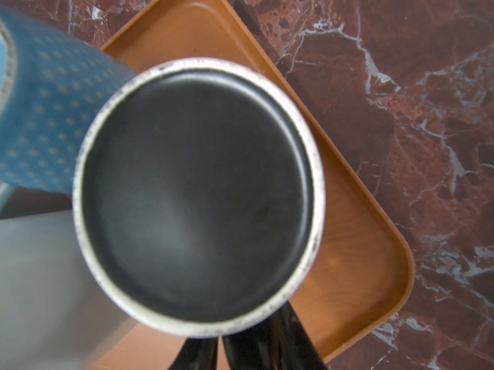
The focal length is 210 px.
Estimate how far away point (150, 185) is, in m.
0.066
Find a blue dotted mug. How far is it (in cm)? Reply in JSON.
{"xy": [37, 82], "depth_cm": 6.7}
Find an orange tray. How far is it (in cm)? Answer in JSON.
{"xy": [354, 290], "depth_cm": 15.0}
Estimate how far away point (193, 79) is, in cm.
6.5
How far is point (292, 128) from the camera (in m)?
0.061
